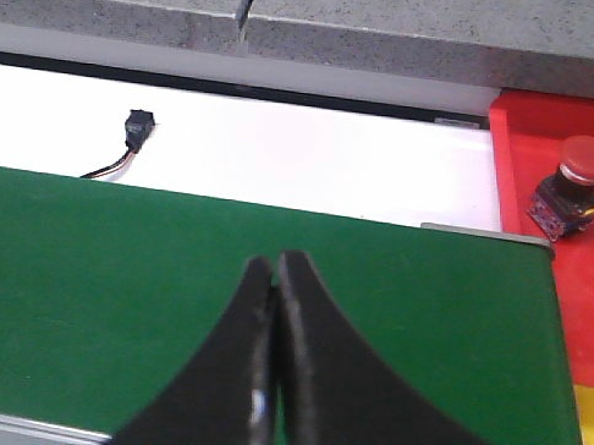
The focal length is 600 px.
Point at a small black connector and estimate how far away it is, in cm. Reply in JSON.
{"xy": [141, 124], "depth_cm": 51.2}
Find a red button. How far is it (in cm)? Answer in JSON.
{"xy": [588, 157], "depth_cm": 40.1}
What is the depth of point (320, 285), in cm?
9.8
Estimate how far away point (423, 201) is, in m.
0.474
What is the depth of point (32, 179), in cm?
39.2
